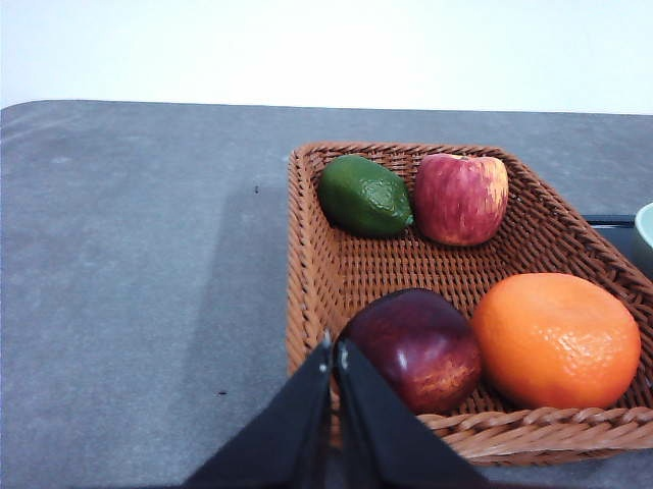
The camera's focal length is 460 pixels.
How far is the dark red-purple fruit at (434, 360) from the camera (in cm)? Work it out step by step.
Actual span ≈ 5.8 cm
Edge pixels: (378, 299), (466, 395)
Span in pixels = √((466 − 378)² + (395 − 299)²) = 130 px
Distance = focal length × actual span / span in pixels = 460 × 5.8 / 130 = 20.5 cm
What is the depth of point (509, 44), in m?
0.676
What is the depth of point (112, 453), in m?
0.223
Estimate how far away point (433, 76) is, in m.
0.695
